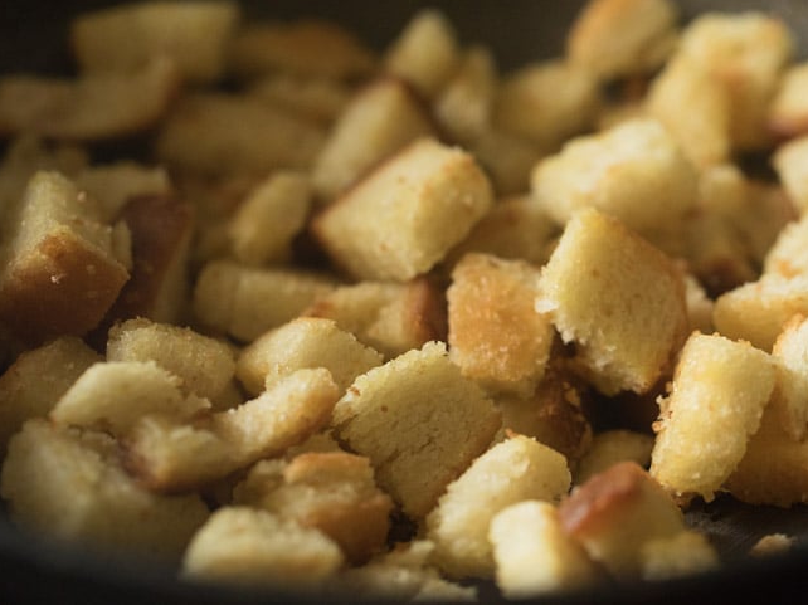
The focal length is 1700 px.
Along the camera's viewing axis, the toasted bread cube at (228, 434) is 222 mm out.
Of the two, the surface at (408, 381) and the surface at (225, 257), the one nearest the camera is the surface at (408, 381).
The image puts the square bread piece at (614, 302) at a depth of 244 mm.
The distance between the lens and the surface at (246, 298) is 261 mm.
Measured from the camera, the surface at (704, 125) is 297 mm away.
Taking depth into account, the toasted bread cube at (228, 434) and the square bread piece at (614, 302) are 59 mm apart.
